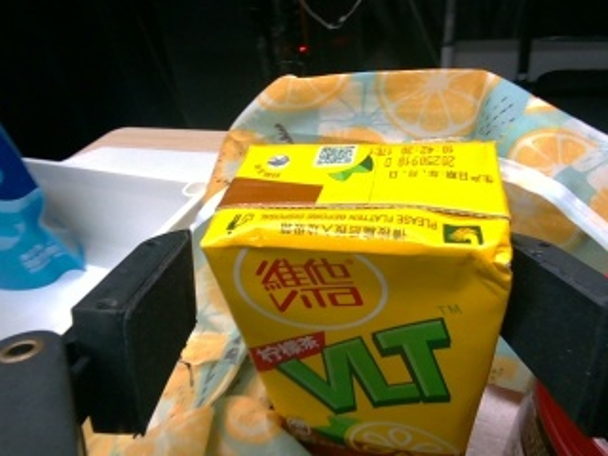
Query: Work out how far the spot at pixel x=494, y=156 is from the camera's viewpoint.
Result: It's roughly 8.5 centimeters from the lens.
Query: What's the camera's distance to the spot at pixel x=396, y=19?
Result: I'd estimate 181.7 centimeters.
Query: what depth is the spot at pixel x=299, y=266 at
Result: It's about 8.7 centimeters away.
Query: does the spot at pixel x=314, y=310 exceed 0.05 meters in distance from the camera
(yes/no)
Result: yes
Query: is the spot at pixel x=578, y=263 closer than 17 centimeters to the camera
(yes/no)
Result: yes
